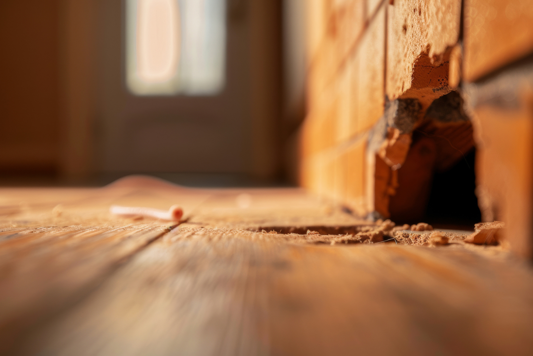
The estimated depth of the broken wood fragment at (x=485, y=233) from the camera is 153 millimetres.
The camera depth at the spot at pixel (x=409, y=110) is 195 millimetres.
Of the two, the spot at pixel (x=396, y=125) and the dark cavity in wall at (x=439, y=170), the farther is the dark cavity in wall at (x=439, y=170).
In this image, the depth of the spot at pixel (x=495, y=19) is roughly 125 millimetres.
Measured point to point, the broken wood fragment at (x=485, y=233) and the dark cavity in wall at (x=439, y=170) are 84 millimetres apart.
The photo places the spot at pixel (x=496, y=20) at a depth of 125 millimetres.
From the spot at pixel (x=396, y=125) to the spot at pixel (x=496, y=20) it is 75 millimetres.
